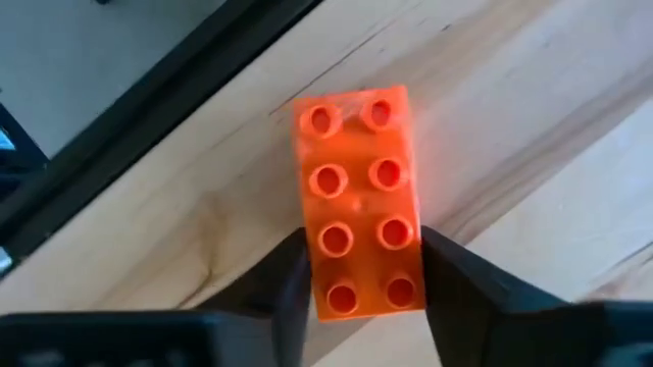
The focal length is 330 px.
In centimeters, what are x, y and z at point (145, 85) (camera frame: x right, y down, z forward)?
(-6.5, -3.4, 11.4)

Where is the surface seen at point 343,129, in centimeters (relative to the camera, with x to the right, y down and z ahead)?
(0.3, -1.5, 9.2)

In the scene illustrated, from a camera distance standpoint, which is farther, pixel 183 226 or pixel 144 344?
pixel 183 226

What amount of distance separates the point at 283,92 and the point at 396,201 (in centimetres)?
5.3

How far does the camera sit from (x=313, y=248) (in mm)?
93

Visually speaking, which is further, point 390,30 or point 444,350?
point 390,30

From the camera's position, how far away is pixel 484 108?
10.9 cm

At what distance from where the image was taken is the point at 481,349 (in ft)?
0.21

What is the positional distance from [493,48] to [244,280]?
104 mm

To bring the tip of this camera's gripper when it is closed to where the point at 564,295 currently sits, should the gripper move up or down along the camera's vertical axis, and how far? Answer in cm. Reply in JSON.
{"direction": "down", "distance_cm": 1.9}

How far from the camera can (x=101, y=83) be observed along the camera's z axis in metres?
0.12

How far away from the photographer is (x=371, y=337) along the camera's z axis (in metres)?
0.11

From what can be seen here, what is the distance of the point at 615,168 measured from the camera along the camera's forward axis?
10.8 centimetres

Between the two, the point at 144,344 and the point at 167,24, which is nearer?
the point at 144,344

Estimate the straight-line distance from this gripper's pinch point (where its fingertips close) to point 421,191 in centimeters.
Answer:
2.5

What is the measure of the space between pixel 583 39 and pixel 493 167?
5.0 centimetres

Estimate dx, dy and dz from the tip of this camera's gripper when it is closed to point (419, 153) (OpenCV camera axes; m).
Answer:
(0.018, -0.029, 0.001)

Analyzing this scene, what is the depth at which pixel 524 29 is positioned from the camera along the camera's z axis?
0.11 m

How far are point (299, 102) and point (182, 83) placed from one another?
1.91 inches

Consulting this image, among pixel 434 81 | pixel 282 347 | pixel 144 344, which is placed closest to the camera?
pixel 144 344

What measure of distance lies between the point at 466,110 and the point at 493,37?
25mm

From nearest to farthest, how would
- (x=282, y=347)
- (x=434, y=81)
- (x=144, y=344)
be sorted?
(x=144, y=344), (x=282, y=347), (x=434, y=81)

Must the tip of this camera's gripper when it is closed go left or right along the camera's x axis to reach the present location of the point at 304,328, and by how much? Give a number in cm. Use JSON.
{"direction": "left", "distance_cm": 1.8}

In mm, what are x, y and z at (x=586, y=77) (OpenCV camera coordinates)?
(83, -35, 107)

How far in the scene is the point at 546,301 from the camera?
6.1 centimetres

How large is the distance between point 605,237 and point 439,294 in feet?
0.23

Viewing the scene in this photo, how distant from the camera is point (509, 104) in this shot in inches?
4.27
